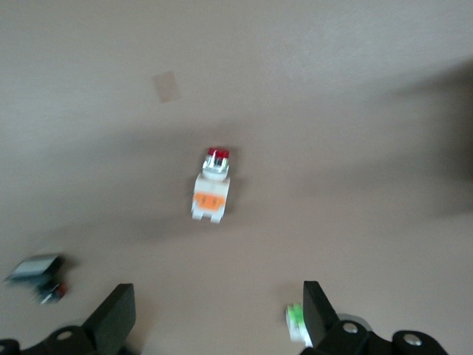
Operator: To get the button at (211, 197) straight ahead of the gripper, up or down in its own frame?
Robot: up
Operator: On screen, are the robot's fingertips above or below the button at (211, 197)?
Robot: below
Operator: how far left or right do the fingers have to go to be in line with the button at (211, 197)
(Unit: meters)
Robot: 0.021 m left
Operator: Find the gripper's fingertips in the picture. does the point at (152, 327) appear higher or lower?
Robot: lower
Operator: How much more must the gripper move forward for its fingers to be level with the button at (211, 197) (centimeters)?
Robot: 15.6 cm
